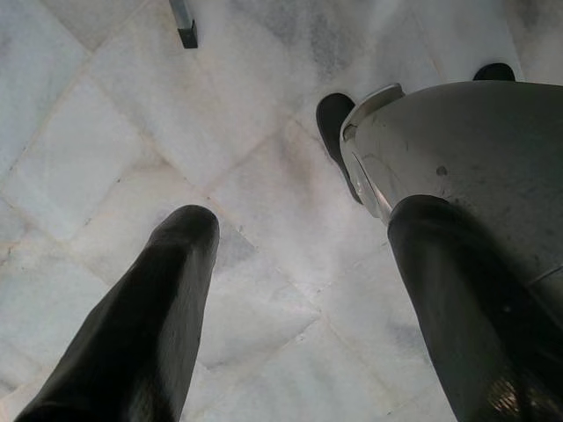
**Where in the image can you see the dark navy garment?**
Not in frame

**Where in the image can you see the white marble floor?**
(105, 149)

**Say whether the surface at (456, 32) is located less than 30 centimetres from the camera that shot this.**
No

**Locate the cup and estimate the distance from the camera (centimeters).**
Not visible

